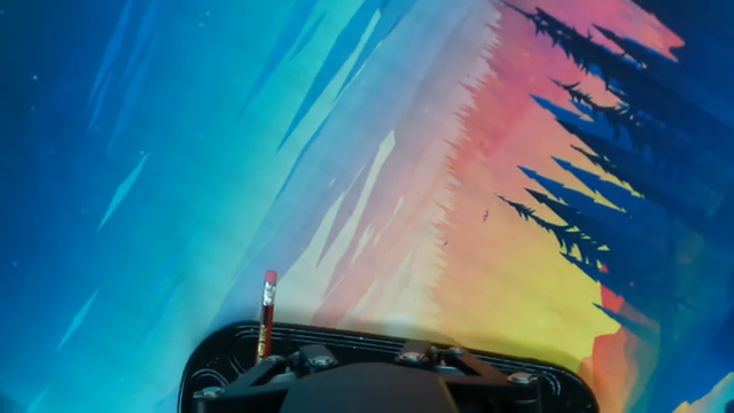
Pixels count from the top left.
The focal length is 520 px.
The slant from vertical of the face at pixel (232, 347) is 80 degrees.
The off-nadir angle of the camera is 6 degrees.
